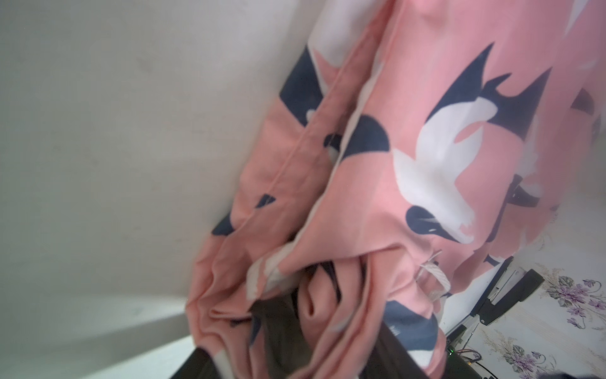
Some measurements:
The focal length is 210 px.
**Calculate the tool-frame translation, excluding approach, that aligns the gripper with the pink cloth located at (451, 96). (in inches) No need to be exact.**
right 2, then up 3

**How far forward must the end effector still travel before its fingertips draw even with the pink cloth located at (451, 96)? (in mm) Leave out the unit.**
20

